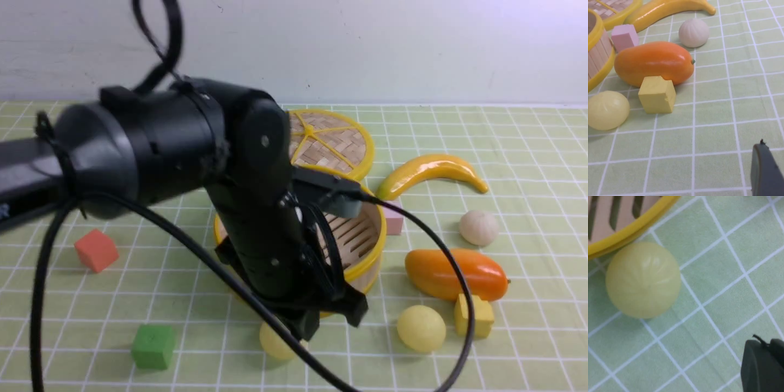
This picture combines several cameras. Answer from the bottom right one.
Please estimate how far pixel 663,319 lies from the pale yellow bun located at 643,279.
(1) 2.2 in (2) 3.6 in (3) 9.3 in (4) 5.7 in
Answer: 1
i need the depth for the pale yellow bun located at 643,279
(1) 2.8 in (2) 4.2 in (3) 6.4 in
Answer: 3
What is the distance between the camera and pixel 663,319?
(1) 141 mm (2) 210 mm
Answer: 2
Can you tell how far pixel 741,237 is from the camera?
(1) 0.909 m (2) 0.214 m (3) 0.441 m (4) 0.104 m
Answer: 2
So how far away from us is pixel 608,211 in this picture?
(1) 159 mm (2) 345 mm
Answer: 1
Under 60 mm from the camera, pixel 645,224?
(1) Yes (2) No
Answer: 2
